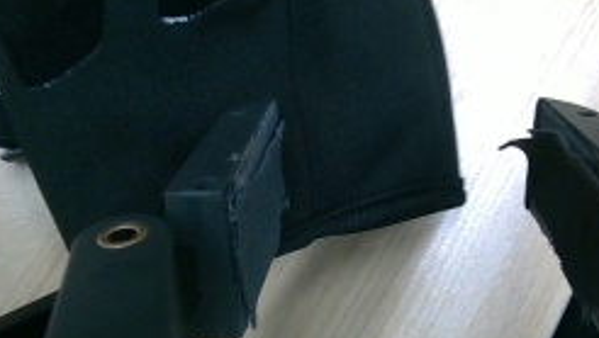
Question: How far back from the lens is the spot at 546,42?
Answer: 13.6 cm

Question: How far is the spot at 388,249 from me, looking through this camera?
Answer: 12.9 cm

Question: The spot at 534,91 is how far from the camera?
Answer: 13.5 cm

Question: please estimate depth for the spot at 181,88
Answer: 11.0 cm

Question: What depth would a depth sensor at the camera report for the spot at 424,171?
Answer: 12.7 cm

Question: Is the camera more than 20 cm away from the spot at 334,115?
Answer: nope

